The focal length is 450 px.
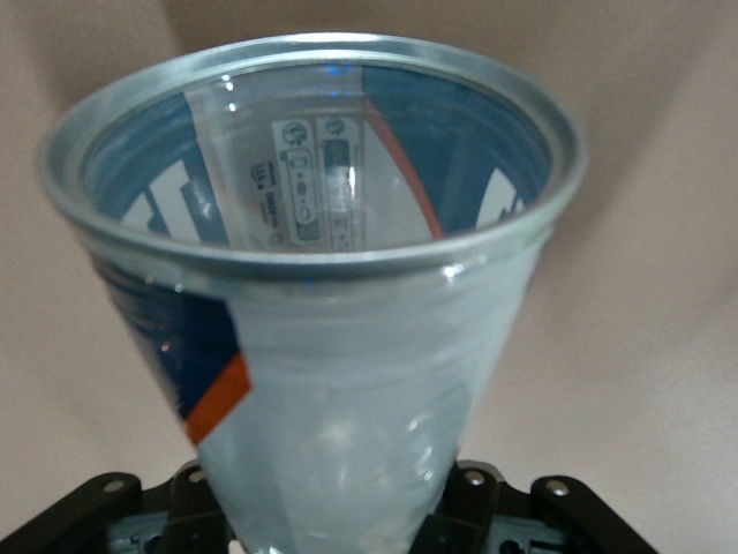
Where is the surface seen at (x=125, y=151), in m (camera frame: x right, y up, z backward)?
(-0.065, 0.034, -0.116)

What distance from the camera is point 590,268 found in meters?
0.147

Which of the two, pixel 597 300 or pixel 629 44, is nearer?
pixel 629 44

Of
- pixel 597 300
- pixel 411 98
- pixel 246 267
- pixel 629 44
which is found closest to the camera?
pixel 246 267

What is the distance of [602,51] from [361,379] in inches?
3.77

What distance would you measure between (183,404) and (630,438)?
23.1cm

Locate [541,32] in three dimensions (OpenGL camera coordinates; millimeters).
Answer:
(43, 63, -113)

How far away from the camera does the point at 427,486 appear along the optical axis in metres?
0.101

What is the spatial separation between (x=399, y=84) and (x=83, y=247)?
0.101m

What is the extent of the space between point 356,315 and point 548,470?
0.727ft

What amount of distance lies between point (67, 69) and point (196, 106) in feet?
0.108

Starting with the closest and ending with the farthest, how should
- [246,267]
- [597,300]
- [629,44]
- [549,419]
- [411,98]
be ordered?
[246,267], [629,44], [411,98], [597,300], [549,419]

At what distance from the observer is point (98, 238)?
9.7 centimetres

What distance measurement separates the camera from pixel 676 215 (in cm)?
13.2

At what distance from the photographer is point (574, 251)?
0.142 m

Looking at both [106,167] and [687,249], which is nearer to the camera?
[106,167]

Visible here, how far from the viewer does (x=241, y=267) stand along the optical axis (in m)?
0.081

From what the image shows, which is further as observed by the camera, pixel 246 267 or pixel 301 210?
pixel 301 210

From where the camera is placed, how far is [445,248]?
115mm

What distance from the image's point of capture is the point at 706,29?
10.2 centimetres

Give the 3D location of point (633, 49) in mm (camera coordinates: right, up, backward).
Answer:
(62, 55, -105)

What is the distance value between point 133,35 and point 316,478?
0.117 meters

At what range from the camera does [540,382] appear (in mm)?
193
